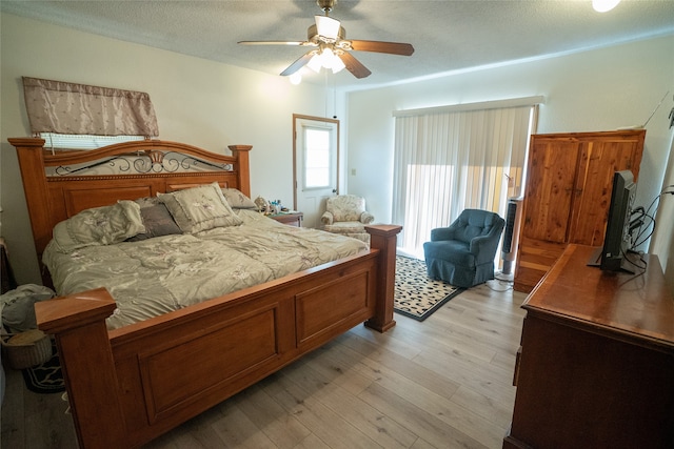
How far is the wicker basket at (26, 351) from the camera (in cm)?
215.0
